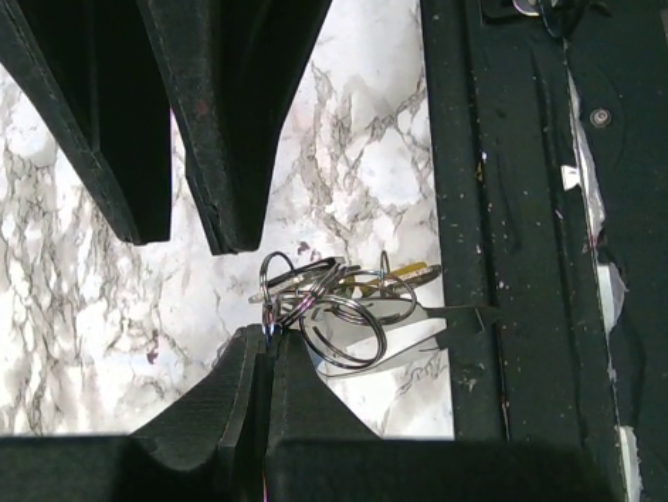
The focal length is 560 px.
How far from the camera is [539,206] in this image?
370mm

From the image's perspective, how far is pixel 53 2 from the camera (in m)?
0.101

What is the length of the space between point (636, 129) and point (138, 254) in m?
0.352

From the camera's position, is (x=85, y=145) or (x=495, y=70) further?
(x=495, y=70)

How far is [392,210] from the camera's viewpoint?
1.267 ft

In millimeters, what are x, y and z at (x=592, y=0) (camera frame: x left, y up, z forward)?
(-173, 168, 389)

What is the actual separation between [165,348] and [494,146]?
270 millimetres

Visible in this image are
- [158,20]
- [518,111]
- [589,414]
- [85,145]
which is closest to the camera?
[158,20]

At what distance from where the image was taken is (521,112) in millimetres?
386

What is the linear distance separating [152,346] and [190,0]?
345mm

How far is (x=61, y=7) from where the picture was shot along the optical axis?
0.103 m

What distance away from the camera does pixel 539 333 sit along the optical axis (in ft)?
1.155

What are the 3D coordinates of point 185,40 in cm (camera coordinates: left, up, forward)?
(2.5, 3.5, 9.2)

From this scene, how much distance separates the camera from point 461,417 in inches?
13.79

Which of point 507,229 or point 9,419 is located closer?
point 507,229

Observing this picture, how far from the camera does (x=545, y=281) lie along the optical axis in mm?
359

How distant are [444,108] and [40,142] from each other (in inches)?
13.00

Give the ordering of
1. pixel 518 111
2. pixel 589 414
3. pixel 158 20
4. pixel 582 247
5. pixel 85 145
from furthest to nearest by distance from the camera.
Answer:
pixel 518 111, pixel 582 247, pixel 589 414, pixel 85 145, pixel 158 20

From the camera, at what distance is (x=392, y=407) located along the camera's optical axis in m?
0.357

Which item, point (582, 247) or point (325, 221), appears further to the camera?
point (325, 221)

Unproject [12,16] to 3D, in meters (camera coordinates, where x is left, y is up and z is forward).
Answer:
(0.056, 0.041, 0.095)

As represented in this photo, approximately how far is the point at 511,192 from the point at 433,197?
1.98 inches

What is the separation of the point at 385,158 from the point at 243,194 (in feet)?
0.947
